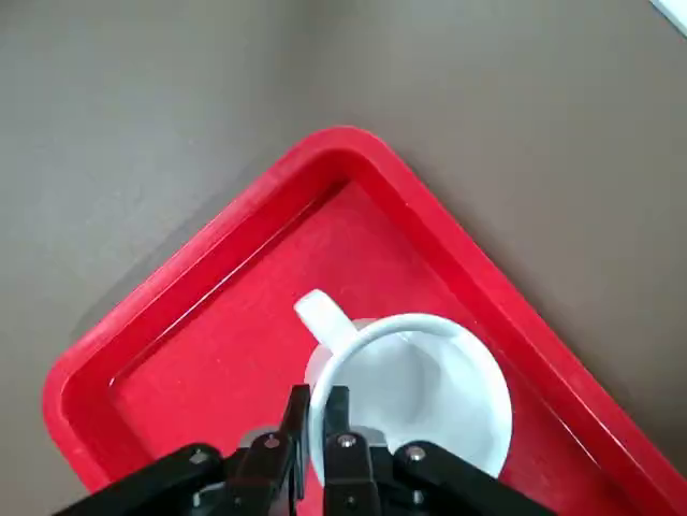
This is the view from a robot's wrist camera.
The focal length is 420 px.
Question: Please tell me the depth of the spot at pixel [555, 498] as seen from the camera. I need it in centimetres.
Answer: 24.3 centimetres

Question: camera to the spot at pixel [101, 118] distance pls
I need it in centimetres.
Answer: 28.5 centimetres

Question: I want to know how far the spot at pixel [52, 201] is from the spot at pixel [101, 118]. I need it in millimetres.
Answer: 67 millimetres

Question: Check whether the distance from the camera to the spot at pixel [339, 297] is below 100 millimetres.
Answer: no

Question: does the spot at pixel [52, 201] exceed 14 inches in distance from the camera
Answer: no

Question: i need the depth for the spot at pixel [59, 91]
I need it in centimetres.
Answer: 28.9 centimetres

